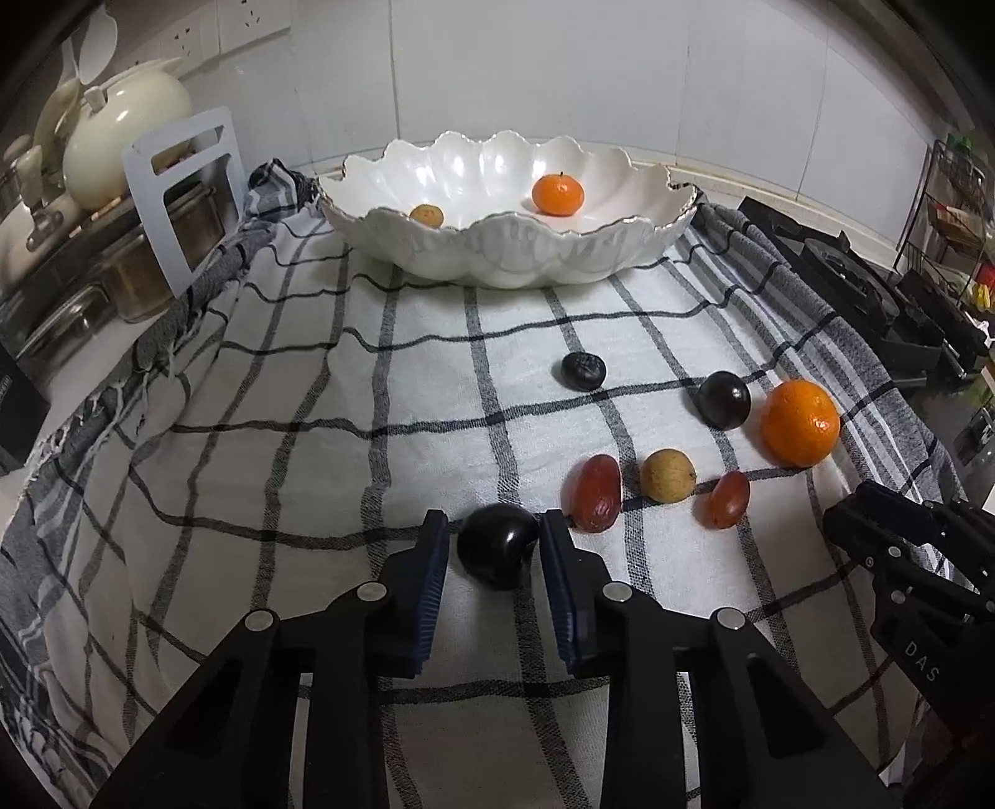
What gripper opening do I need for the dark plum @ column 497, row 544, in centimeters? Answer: 2.3 centimeters
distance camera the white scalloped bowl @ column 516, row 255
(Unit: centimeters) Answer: 17.6 centimeters
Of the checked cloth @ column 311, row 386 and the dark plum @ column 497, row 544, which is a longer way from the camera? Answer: the checked cloth
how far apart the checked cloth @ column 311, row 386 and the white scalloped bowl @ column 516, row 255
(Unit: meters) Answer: 0.126 meters
